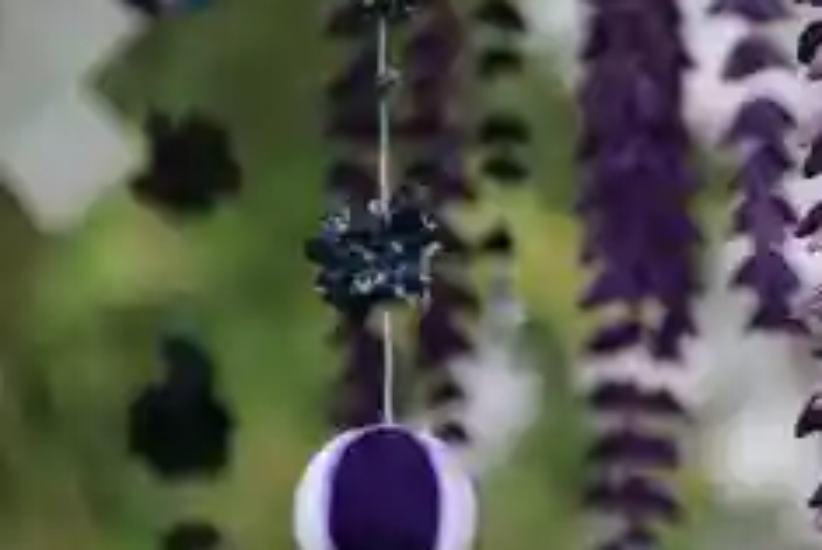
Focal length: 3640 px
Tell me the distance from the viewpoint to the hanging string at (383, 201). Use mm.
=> 983 mm.
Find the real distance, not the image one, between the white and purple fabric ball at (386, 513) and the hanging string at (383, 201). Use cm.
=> 8.7 cm.
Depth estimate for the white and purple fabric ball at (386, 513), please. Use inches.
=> 37.6 in.
